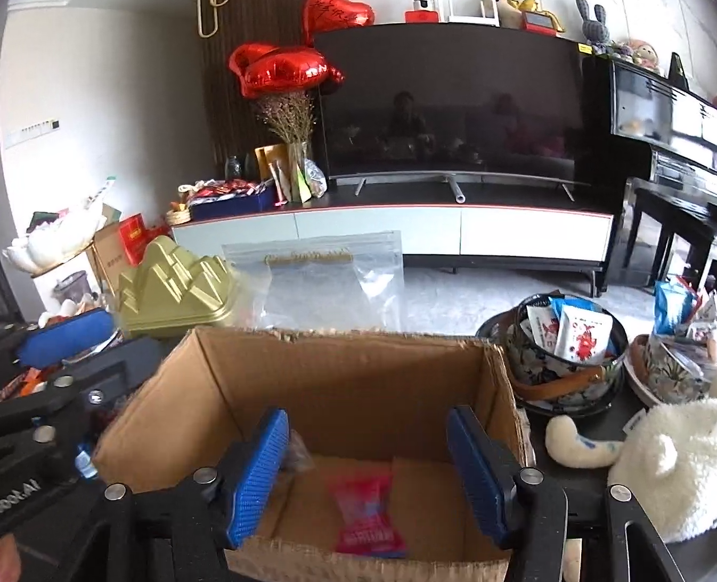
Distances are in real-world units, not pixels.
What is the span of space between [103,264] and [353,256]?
2216 millimetres

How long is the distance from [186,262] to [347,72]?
122.9 centimetres

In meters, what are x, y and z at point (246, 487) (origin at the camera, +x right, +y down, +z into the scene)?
(-0.031, 0.052, 0.073)

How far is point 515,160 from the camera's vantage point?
50.65 inches

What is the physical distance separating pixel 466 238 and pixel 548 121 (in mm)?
715

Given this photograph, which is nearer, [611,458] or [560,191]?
[611,458]

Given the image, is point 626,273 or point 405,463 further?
point 626,273

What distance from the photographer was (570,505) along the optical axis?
0.193 feet

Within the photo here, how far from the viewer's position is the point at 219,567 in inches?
1.67

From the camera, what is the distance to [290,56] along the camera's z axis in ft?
3.273

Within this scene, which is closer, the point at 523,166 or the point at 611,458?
the point at 611,458

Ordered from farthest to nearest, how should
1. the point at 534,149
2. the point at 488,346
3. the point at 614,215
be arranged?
the point at 534,149
the point at 614,215
the point at 488,346

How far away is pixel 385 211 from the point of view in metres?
1.215

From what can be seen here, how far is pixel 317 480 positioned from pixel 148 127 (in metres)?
3.124

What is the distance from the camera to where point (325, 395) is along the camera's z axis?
9.52 inches

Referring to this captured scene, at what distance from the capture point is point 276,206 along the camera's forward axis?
1327 mm

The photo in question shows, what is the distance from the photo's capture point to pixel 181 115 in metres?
2.587

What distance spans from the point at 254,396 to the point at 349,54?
1.420 metres

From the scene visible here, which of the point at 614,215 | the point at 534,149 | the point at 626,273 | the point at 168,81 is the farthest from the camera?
the point at 168,81

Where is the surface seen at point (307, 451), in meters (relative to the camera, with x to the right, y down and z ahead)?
(-0.050, 0.152, 0.284)

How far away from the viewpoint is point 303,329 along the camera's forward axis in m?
0.372

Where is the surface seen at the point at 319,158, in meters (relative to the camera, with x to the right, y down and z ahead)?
(-0.179, -0.608, 1.406)

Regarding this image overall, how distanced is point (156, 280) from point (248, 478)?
0.365 metres
